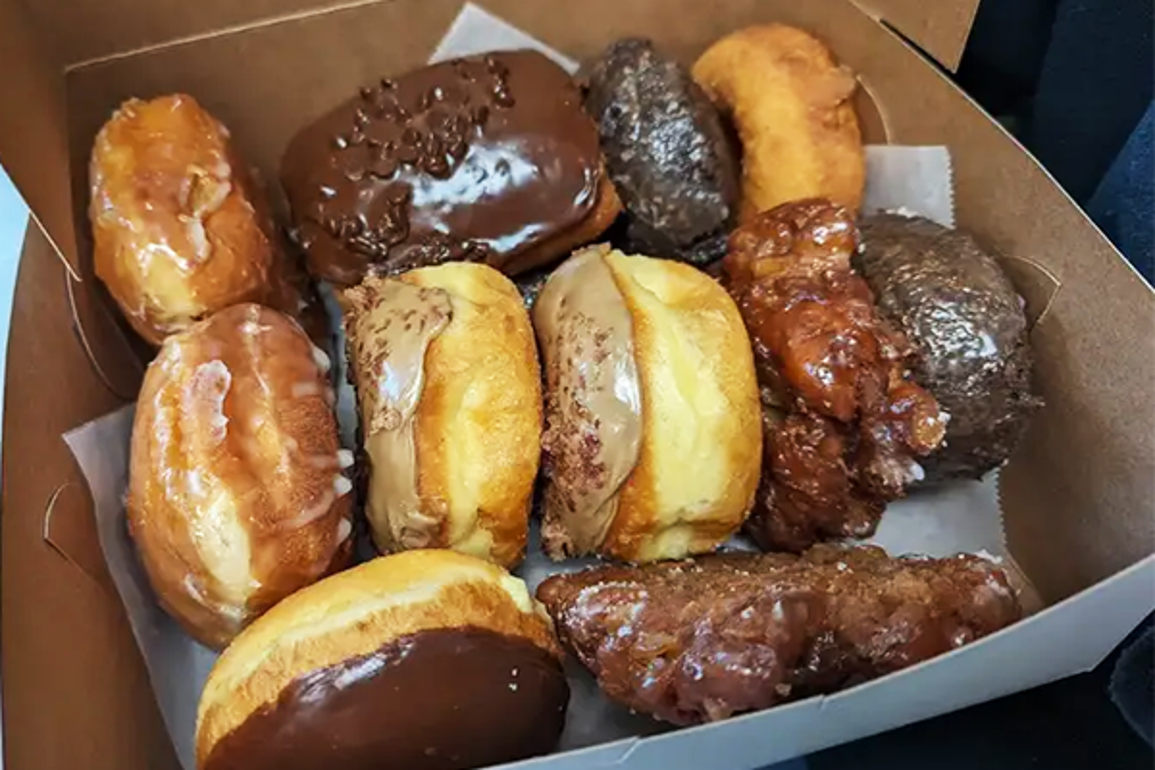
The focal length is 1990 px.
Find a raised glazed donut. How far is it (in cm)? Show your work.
Location: (235, 470)
Edge pixels: (224, 643), (247, 305)
Size in pixels = √((247 - 224)² + (643 - 305)²) = 339 px
Real size ≈ 9.3 cm
Distance = focal length · real size / size in pixels = 1990 · 9.3 / 339 = 54.6 cm
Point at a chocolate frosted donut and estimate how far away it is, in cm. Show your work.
Location: (451, 172)
Edge pixels: (289, 199), (597, 145)
Size in pixels = √((597 - 289)² + (199 - 145)²) = 313 px
Real size ≈ 9.2 cm
Distance = focal length · real size / size in pixels = 1990 · 9.2 / 313 = 58.5 cm
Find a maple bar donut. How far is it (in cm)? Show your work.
Location: (645, 409)
Edge pixels: (630, 258), (653, 559)
Size in pixels = √((653 - 630)² + (559 - 258)²) = 302 px
Real size ≈ 8.1 cm
Distance = focal length · real size / size in pixels = 1990 · 8.1 / 302 = 53.4 cm
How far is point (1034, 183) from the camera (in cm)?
57.4
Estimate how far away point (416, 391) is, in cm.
53.0
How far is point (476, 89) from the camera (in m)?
0.59
